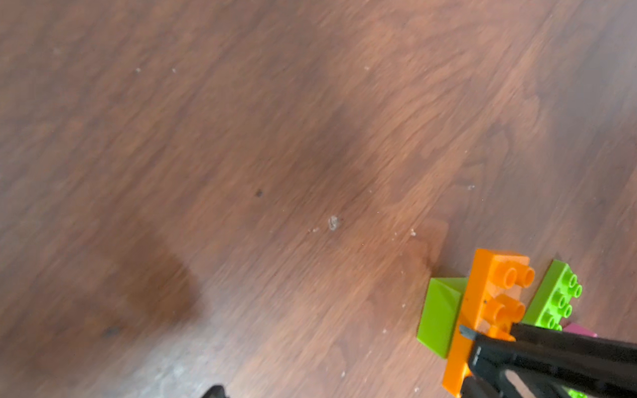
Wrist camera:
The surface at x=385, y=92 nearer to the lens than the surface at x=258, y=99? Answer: nope
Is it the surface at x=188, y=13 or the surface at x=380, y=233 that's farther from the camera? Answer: the surface at x=380, y=233
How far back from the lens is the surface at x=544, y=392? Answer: 13.9 centimeters
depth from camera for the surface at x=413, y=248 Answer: 16.0 centimeters
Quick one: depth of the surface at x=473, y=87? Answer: 15.9 centimeters
